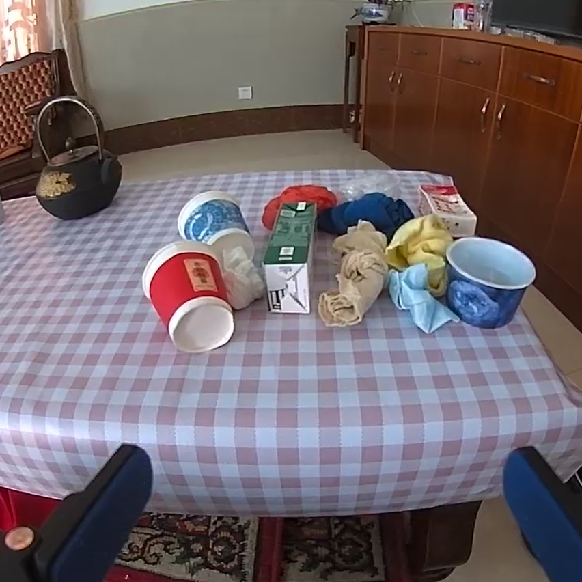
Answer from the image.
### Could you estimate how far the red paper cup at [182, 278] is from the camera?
32.0 cm.

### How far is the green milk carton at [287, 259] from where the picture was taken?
34.4 cm.

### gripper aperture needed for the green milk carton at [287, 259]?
4.1 cm.

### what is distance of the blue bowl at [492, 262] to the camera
38.7 cm.

